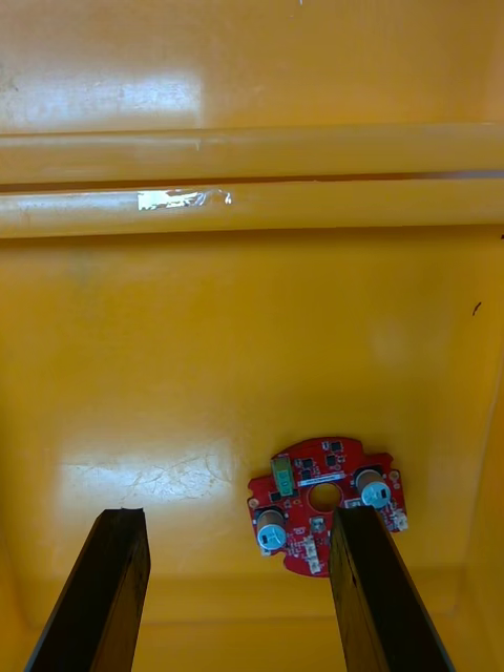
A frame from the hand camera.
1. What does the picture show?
A red circuit board lies in a yellow-orange plastic bin, with two dark gripper fingers at the bottom of the view.
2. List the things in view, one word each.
Bin, board, gripper
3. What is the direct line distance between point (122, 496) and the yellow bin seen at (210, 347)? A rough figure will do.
approximately 113 mm
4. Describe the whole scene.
The view looks down into a shiny yellow-orange bin with scuffed surfaces, and the rim runs across the upper part with another yellow-orange surface beyond it. A red circuit board with a round central hole, two silver cylindrical parts and a green connector lies toward the lower right. Two dark gripper fingers reach in from the bottom edge.
